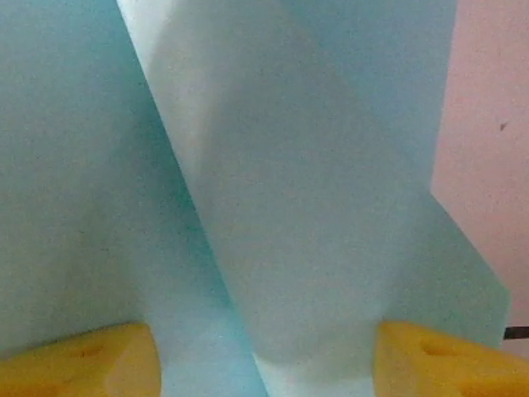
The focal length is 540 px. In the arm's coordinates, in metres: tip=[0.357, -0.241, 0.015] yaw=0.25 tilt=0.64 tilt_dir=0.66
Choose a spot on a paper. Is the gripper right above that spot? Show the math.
Paper: pixel (266, 161)
Where the gripper would land: (250, 339)
Gap right in the image ≈ 0.001 m
Gap up in the image ≈ 0.033 m
Image right, in the arm's axes = (cos(yaw), sin(yaw)) = (cos(0.25), sin(0.25)) = (0.969, 0.247)
Image up, in the arm's axes = (-sin(yaw), cos(yaw)) = (-0.247, 0.969)
Move = gap right * image right + gap up * image up = 0.001 * (0.969, 0.247) + 0.033 * (-0.247, 0.969) = (-0.007, 0.032) m
New position = tip + move = (0.357, -0.241) + (-0.007, 0.032) = (0.350, -0.209) m
Distance to move = sqrt((-0.007)^2 + 0.032^2) = 0.033 m
Lined up (within 0.02 m)? 0.033 >= 0.02, so no
